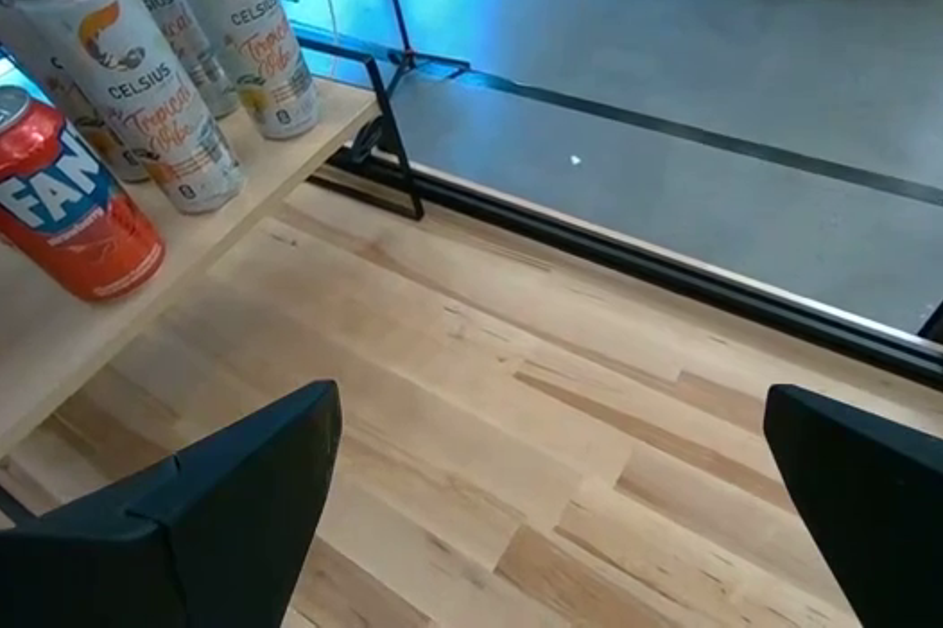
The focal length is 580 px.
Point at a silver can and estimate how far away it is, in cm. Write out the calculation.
Location: (264, 87)
Opposite edges: (224, 66), (293, 32)
Size in the image = √((293 − 224)² + (66 − 32)²) = 77 px
Actual size ≈ 5.5 cm
Depth = focal length × actual size ÷ size in the image = 580 × 5.5 ÷ 77 = 41.4 cm
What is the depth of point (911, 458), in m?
0.07
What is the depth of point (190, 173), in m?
0.39
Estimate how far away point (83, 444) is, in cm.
48.5
